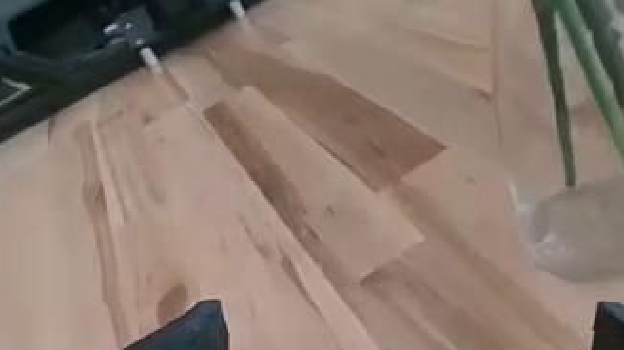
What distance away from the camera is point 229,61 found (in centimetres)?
57.4

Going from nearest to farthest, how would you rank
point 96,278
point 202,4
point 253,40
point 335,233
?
point 335,233 < point 96,278 < point 253,40 < point 202,4

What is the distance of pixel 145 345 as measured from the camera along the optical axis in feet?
0.286

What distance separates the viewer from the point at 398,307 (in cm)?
23.1

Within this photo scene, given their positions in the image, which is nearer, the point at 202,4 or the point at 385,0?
the point at 385,0

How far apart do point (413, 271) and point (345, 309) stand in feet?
0.103

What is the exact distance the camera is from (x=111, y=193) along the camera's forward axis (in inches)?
17.29

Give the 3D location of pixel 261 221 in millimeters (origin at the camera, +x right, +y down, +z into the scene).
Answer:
(-25, 25, 324)

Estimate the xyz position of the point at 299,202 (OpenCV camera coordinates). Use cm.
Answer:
(-0.6, 1.5, 32.3)

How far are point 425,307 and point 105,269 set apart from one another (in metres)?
0.203

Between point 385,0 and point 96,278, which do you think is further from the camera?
point 385,0

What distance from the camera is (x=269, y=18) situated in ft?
2.096

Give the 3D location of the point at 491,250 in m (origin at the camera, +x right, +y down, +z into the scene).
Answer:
(0.070, 0.029, 0.235)

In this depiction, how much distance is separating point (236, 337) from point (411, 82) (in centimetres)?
20.2

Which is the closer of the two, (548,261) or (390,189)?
(548,261)

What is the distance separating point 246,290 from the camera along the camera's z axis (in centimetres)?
28.1

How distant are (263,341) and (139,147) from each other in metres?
0.281

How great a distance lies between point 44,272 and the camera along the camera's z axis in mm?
380

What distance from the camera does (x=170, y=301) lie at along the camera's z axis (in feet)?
0.981

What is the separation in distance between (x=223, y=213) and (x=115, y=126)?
0.247 meters

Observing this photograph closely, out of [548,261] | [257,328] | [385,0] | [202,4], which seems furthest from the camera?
[202,4]

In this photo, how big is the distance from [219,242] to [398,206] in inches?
3.87

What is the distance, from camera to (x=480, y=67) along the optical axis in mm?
363
